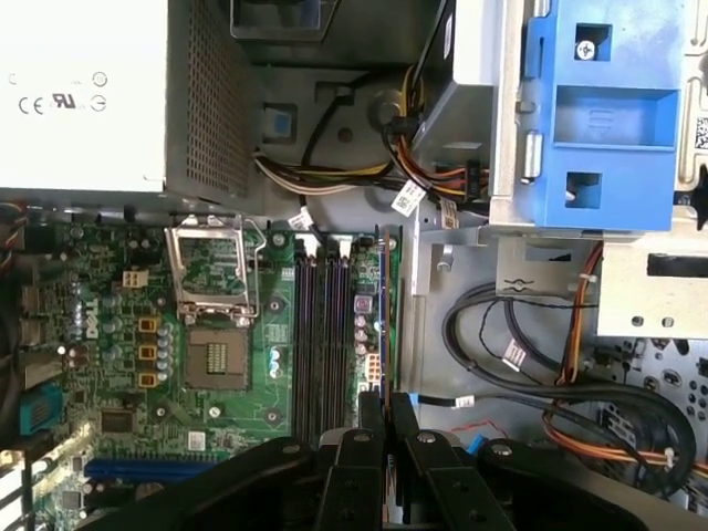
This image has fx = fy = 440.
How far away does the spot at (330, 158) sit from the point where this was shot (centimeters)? Approx. 29.0 cm
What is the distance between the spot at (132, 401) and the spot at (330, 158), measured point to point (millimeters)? Approx. 209 mm
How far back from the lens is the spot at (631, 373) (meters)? Approx. 0.279 m
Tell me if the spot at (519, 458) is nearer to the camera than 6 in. Yes
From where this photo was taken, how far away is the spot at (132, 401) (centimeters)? Approx. 29.0 cm
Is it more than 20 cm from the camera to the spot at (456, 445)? No
